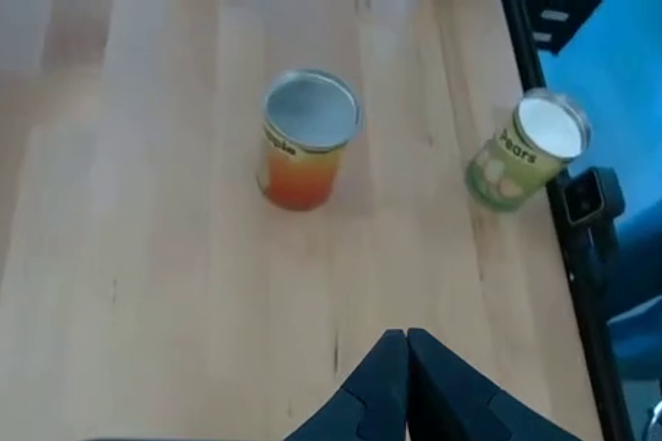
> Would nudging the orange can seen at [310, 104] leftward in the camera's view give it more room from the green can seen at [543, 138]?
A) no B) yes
B)
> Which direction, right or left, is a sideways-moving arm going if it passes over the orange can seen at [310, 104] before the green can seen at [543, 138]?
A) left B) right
B)
